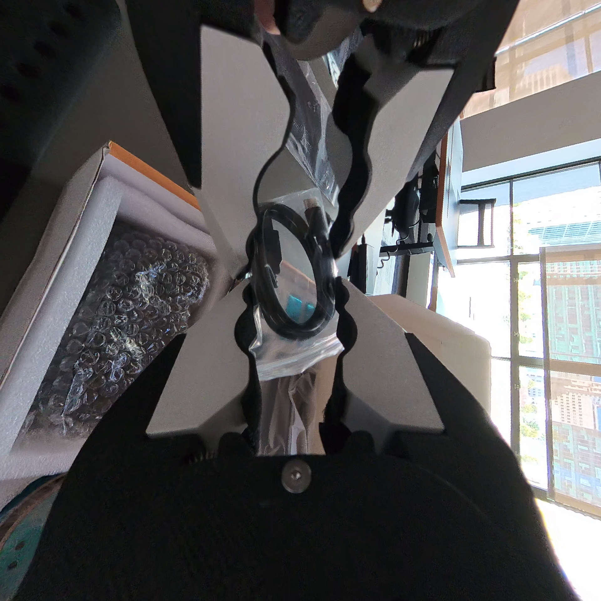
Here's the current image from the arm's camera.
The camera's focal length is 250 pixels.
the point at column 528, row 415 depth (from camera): 257.3 cm
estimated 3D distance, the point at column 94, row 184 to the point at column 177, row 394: 16.1 cm
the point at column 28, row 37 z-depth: 16.6 cm
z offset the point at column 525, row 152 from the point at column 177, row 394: 301.6 cm
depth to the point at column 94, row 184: 15.7 cm
